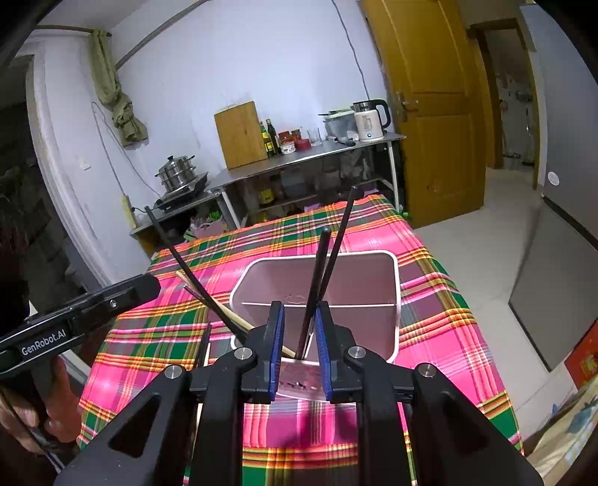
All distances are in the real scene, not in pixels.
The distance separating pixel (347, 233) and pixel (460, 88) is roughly 155.3 cm.
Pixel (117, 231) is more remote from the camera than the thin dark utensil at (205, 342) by 79.8 cm.
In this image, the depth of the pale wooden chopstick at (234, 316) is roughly 20.7 cm.
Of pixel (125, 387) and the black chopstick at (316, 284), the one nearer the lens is the black chopstick at (316, 284).
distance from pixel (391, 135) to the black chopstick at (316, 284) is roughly 133.1 cm
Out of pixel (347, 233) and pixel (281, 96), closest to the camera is pixel (347, 233).
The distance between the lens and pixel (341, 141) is 129.9 cm.
